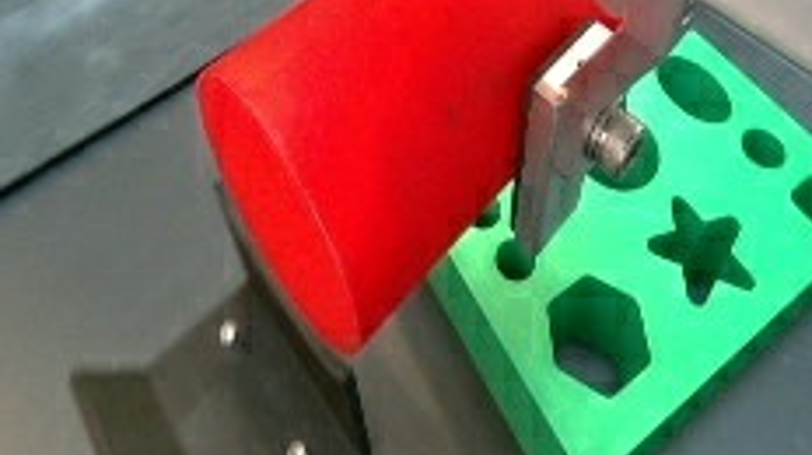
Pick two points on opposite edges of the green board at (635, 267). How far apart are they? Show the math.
Physical size ≈ 23.2 cm
Edges: (499, 398), (790, 120)
Size in pixels = √((790 - 499)² + (398 - 120)²) = 402 px
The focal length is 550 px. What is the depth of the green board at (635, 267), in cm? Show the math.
Depth = focal length · physical size / size in pixels = 550 · 23.2 / 402 = 31.7 cm
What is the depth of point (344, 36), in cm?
11.7
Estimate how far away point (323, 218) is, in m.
0.108
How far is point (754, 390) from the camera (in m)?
0.314
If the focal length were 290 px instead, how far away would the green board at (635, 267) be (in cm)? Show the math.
Depth = focal length · physical size / size in pixels = 290 · 23.2 / 402 = 16.7 cm
